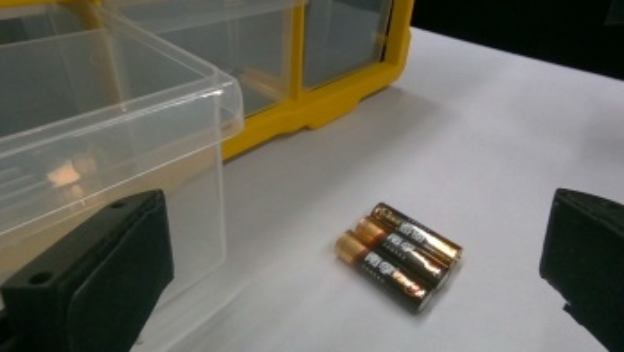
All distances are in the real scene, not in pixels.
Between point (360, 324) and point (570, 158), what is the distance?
22.4 centimetres

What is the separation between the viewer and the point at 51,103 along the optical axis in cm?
14.3

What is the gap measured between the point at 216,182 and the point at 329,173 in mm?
130

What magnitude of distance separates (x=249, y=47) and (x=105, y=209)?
0.575ft

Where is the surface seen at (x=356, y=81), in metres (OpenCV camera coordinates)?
(0.036, -0.076, 0.316)

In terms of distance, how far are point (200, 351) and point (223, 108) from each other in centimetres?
10.0

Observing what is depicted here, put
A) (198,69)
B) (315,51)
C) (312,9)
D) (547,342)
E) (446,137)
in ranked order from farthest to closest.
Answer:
1. (446,137)
2. (315,51)
3. (312,9)
4. (547,342)
5. (198,69)

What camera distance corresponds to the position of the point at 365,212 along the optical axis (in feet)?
0.739

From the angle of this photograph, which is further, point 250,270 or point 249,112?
point 249,112

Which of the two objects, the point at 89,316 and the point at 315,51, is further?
the point at 315,51

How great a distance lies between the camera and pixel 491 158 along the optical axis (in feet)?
0.922

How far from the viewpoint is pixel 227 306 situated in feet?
0.554

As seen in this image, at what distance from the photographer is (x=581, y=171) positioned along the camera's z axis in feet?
0.902

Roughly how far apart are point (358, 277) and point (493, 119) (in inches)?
8.65

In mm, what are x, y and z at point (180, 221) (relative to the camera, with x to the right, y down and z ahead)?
(-43, 15, 128)

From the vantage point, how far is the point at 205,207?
5.24 inches

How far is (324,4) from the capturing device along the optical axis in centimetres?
26.5

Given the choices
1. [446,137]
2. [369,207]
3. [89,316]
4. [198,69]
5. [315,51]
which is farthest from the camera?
[446,137]

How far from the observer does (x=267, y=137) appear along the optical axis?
264 mm

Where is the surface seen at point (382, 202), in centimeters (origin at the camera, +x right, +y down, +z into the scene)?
(3.8, 1.4, 21.4)

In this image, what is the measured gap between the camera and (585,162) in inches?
11.18

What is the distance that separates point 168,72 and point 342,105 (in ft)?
0.637
